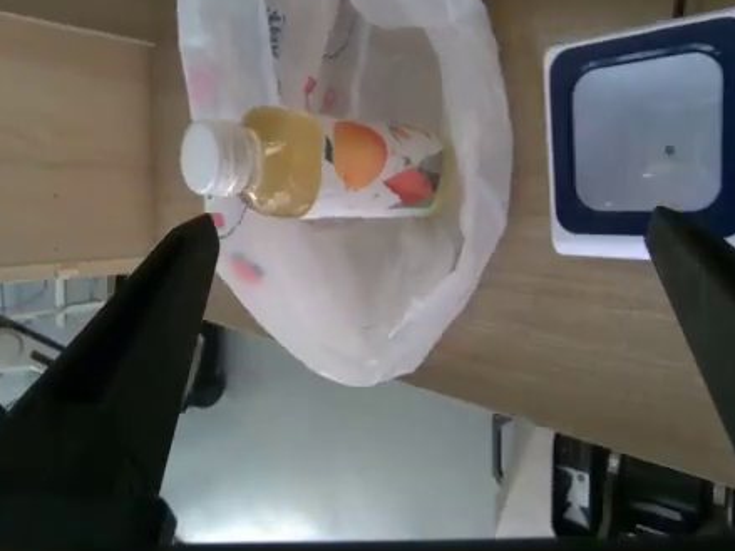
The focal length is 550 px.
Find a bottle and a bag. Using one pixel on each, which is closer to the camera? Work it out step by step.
Bottle: at (312, 166), depth ≈ 30.1 cm
Bag: at (349, 39), depth ≈ 40.7 cm
Comparison: 30.1 < 40.7
Answer: bottle
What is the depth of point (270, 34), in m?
0.376
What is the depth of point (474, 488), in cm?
127.6
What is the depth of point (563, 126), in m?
0.256
